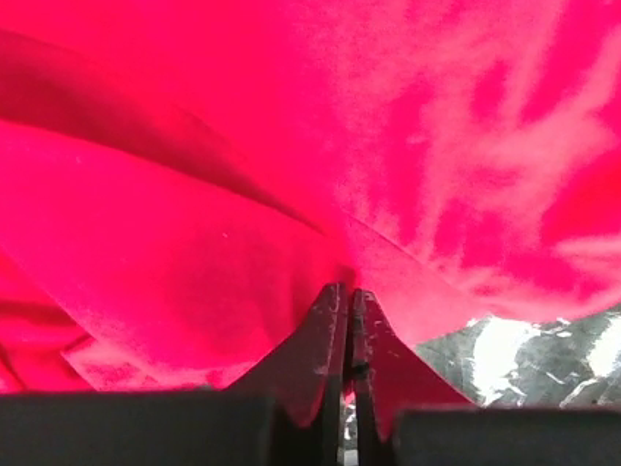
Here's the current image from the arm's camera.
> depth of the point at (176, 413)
0.040 metres
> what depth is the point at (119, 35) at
0.131 metres
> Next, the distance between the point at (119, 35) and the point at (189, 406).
0.111 metres
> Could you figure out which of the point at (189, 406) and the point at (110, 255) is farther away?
the point at (110, 255)
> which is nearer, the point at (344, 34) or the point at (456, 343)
the point at (344, 34)
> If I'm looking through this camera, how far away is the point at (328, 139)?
0.145 metres
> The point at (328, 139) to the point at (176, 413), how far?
0.112 metres
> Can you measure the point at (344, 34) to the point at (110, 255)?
0.078 metres
